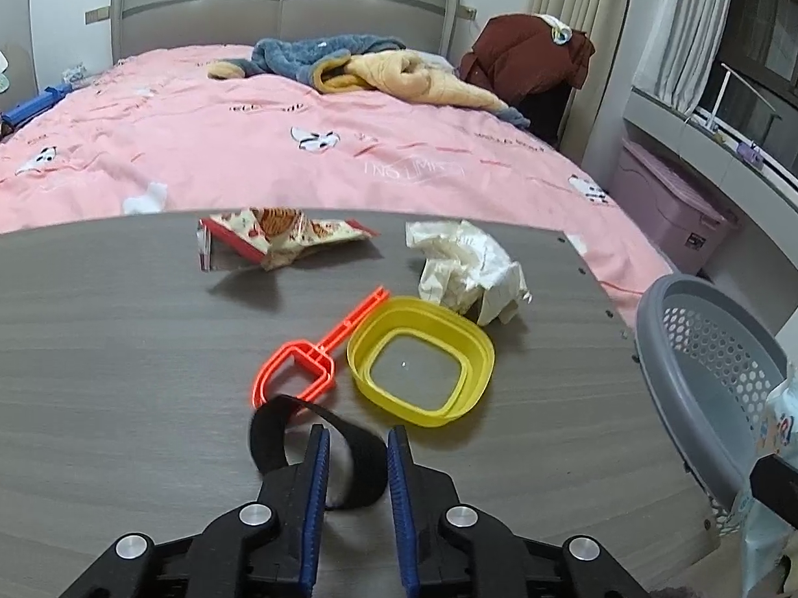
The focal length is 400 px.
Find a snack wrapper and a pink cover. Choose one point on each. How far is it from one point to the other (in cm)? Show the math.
Snack wrapper: at (280, 226), depth: about 24.9 cm
Pink cover: at (157, 135), depth: about 57.1 cm
Difference in the image plane: about 42.4 cm
Depth difference = 57.1 - 24.9 = 32.2 cm
Total distance = sqrt(difference in the image plane^2 + depth difference^2) = sqrt(42.4^2 + 32.2^2) = 53.2 cm
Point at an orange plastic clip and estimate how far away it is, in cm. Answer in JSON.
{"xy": [313, 358], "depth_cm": 20.0}
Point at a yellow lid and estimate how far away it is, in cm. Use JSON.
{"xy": [427, 323], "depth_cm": 22.7}
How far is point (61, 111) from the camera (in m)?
0.798
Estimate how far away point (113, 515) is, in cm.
14.3
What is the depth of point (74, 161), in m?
0.518
